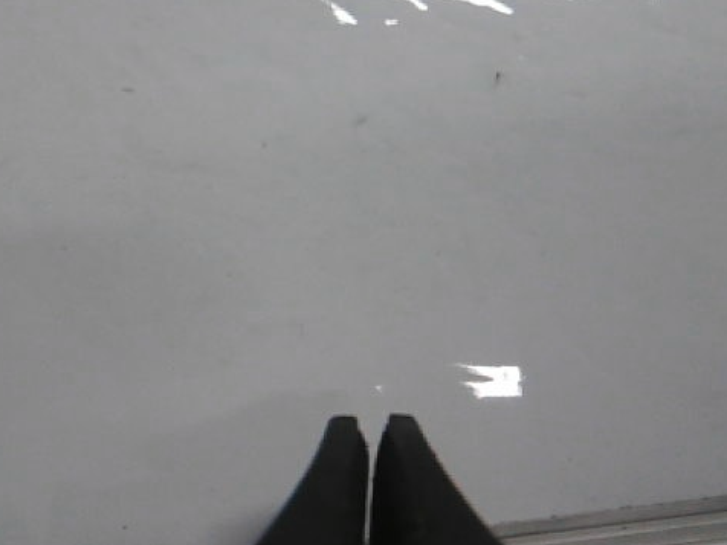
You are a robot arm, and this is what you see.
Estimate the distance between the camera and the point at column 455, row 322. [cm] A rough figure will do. About 16 centimeters
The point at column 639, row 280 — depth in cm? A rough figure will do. About 17 centimeters
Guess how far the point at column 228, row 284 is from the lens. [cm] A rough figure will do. About 16 centimeters
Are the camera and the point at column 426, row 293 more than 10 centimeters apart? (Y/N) Y
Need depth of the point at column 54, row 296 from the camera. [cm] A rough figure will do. About 16 centimeters
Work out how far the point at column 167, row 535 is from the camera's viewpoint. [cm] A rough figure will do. About 16 centimeters
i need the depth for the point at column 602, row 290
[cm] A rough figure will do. About 16 centimeters
